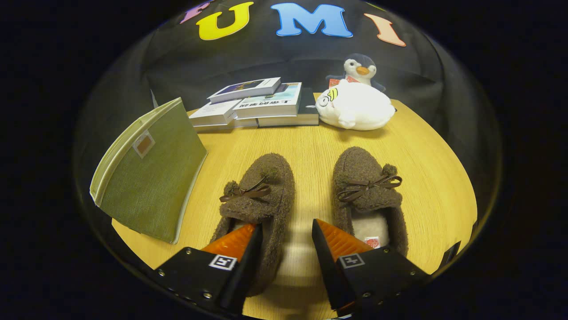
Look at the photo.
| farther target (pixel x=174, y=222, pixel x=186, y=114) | pixel x=186, y=114 |
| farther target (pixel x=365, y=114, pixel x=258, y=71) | pixel x=258, y=71 |
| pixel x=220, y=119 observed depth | 335 millimeters |
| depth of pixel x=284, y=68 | 532 millimeters |
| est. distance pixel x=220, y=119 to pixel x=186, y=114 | 111 millimeters |
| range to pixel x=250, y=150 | 310 millimeters |
